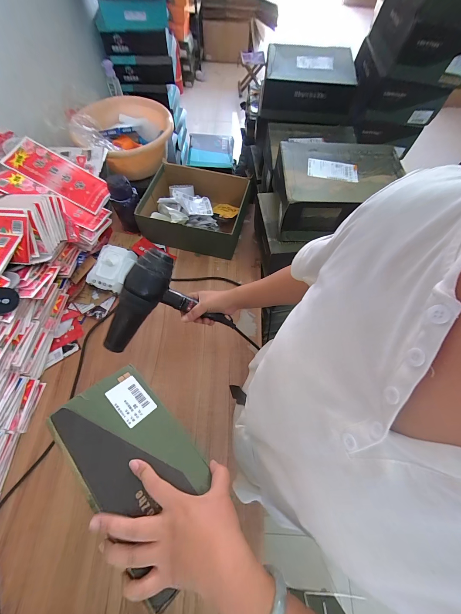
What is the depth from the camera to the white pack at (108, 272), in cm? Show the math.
Opposite edges: (123, 247), (101, 290)
Physical size across the line of sight ≈ 14.8 cm
Apparent size = √((123 - 101)² + (290 - 247)²) = 48 px
Focal length ≈ 250 px
Depth = focal length · physical size / apparent size = 250 · 14.8 / 48 = 77.1 cm
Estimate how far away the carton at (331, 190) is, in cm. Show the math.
Opposite edges: (274, 173), (405, 173)
Physical size across the line of sight ≈ 36.1 cm
Apparent size = 405 - 274 = 131 px
Depth = focal length · physical size / apparent size = 250 · 36.1 / 131 = 68.9 cm
